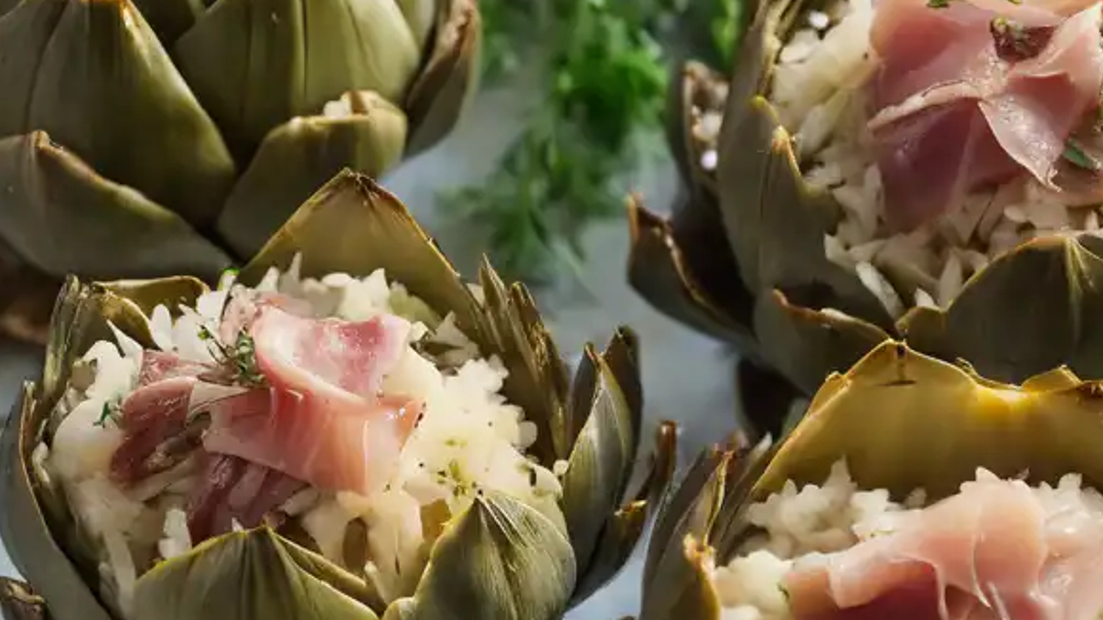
The pink cured ham at (965, 575) from the rice stuffing at (234, 373), distance (cm)? Digits only.
Answer: 9.6
depth from camera for the rice stuffing at (234, 373)
I need it in cm. Digits only.
Answer: 50.6
Estimate the distance between the camera and the pink cured ham at (965, 575). I need it in cm. Digits only.
Answer: 48.0
What's the range from the camera to the spot at (109, 617) (cm)? Digits only.
Answer: 50.2
Tell me how far into the scene the spot at (1033, 303) sits, measured from the camera. I need it in cm. Digits only.
Answer: 51.5
Estimate the distance between the camera and the spot at (354, 269). I need it in cm. Digits only.
Answer: 53.1
